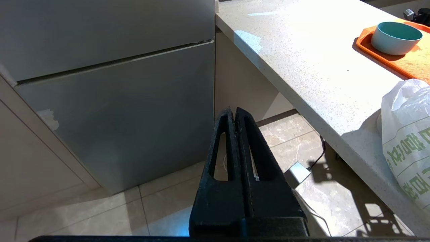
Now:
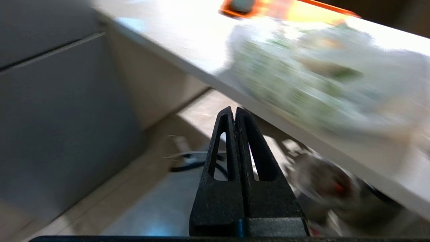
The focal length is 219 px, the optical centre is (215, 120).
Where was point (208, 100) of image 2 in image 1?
[289, 123]
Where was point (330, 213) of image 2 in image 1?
out of view
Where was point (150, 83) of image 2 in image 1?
[239, 94]
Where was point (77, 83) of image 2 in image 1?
[176, 83]
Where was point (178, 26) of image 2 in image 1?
[302, 57]
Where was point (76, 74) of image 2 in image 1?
[177, 75]
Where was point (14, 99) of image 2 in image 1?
[121, 88]
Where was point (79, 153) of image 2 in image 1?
[155, 144]
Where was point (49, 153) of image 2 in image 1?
[131, 139]
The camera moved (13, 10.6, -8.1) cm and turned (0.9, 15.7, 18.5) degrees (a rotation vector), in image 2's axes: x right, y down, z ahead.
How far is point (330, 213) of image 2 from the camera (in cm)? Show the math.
Same point in image 1: out of view, so can't triangulate
Estimated depth ~ 106.1 cm
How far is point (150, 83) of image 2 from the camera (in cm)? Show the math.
Same point in image 1: (239, 94)
Lens distortion: small
Corrected for the turn = (239, 94) rotated by (-0.9, -15.7, -18.5) degrees = (171, 101)
Shift in x = 171 - 150 = 21 px
Pixels from centre = 171 - 215 = -44 px
Depth = (focal length * move right - pixels from centre * move ahead) / shift = (219 * 13 - (-44) * (-8.1)) / 21 = (2847 - 356.4) / 21 = 2490.6 / 21 = 118.6 cm
